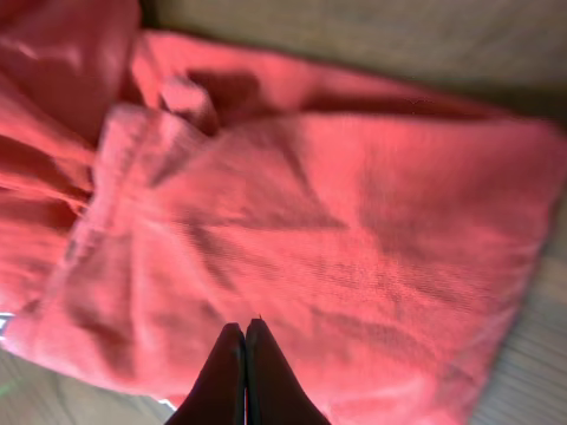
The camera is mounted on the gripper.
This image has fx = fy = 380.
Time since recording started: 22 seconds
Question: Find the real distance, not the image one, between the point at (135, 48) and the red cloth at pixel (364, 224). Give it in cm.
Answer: 17.3

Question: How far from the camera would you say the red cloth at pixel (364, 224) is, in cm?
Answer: 17.9

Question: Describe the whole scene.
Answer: A wrinkled, reddish cloth fills most of the view, with folds and bunched fabric toward the left. It rests on a blurry brown-grey surface visible at the top and right. Dark, pointed gripper fingers reach in from the bottom.

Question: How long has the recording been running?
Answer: It has been running for 22 seconds.

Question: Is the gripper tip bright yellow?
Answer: No, the gripper tip is black.

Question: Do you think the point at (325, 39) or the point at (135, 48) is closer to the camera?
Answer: point at (325, 39)

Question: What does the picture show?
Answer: A crumpled coral-red cloth lies on a brownish surface, with a dark pointed gripper tip at the bottom edge.

